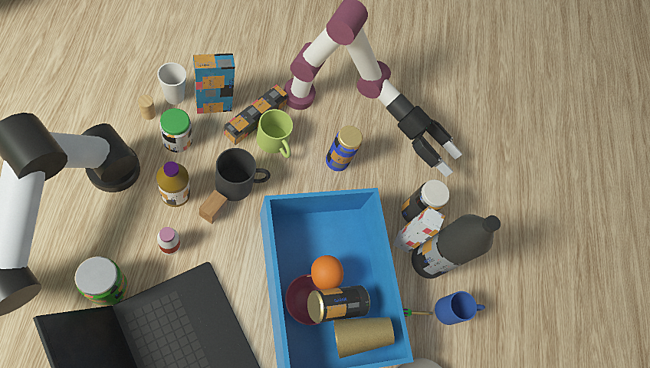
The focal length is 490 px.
Query: What's the camera's distance to the block located at [213, 207]?
Result: The block located at [213, 207] sits about 1098 millimeters away.
Query: Which is nearer to us in this shot, the jar located at [101, 280] or the box located at [254, 114]?
Result: The jar, I think.
Query: How far is point [358, 221] from me, looking through this camera?
Result: Estimated at 1213 millimeters.
Query: Between point [267, 332] and the mug located at [275, 129], which is at greater depth?
Result: It would be the mug located at [275, 129].
